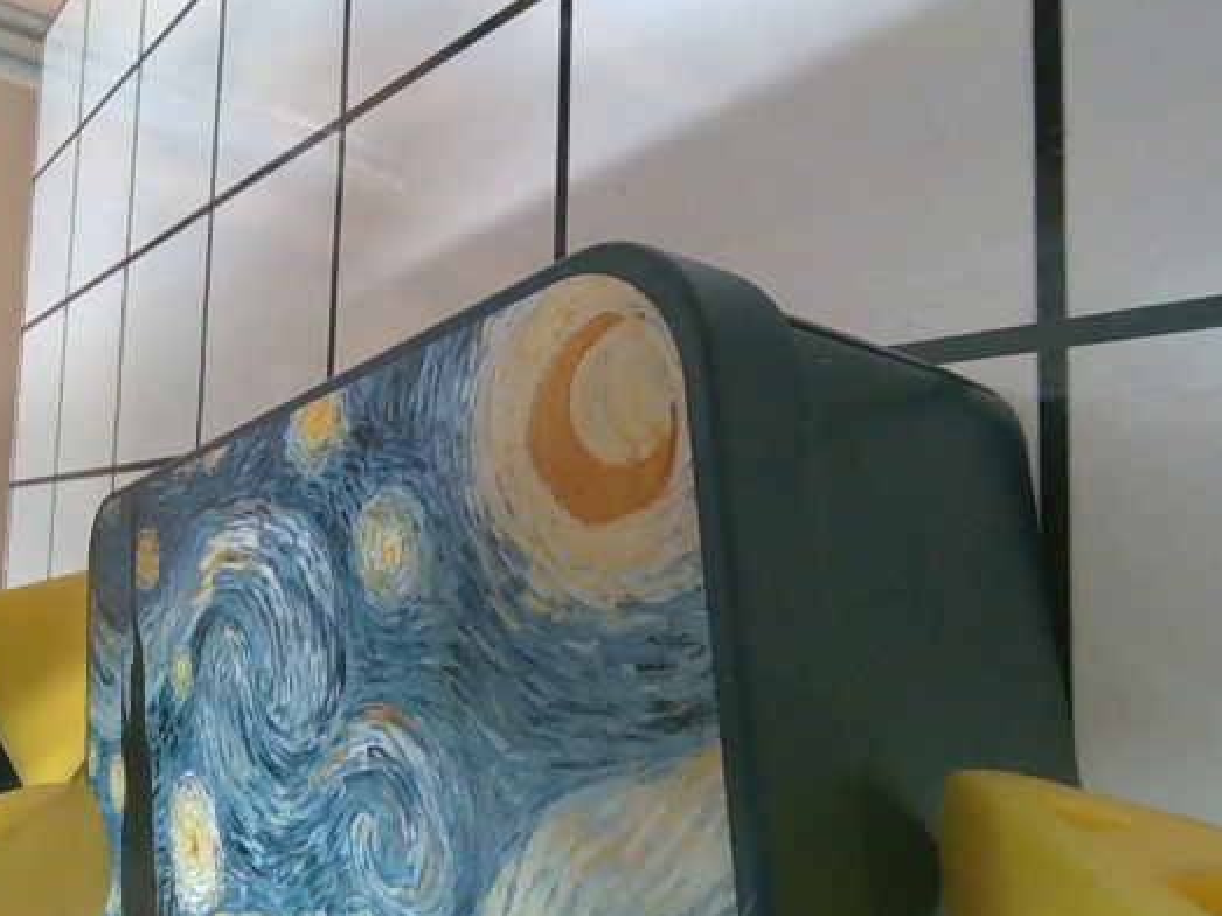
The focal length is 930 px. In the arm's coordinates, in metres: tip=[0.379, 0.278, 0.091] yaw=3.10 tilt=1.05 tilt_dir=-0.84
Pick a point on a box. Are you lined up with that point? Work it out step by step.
Box: at (452, 690)
Spot straight below the gripper: (515, 827)
Gap right in the image ≈ -0.009 m
Gap up in the image ≈ 0.014 m
Image right, in the arm's axes = (cos(yaw), sin(yaw)) = (cos(3.10), sin(3.10)) = (-0.999, 0.042)
Image up, in the arm's axes = (-sin(yaw), cos(yaw)) = (-0.042, -0.999)
Move = gap right * image right + gap up * image up = -0.009 * (-0.999, 0.042) + 0.014 * (-0.042, -0.999) = (0.008, -0.014) m
Goal = tip + move = (0.379, 0.278) + (0.008, -0.014) = (0.387, 0.264) m
Distance to move = sqrt(0.008^2 + (-0.014)^2) = 0.016 m
Lined up (within 0.02 m)? 0.016 < 0.02, so yes
